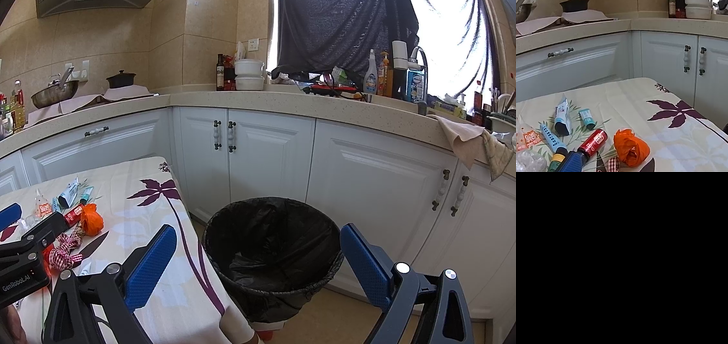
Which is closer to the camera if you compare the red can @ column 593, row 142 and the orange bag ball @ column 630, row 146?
orange bag ball
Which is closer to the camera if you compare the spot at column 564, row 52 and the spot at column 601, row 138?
spot at column 601, row 138
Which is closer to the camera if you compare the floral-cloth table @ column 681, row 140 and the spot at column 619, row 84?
floral-cloth table @ column 681, row 140
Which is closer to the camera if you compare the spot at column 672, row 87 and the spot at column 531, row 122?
spot at column 531, row 122
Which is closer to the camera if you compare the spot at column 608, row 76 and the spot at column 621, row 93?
spot at column 621, row 93
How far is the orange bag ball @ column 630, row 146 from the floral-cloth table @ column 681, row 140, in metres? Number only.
0.097
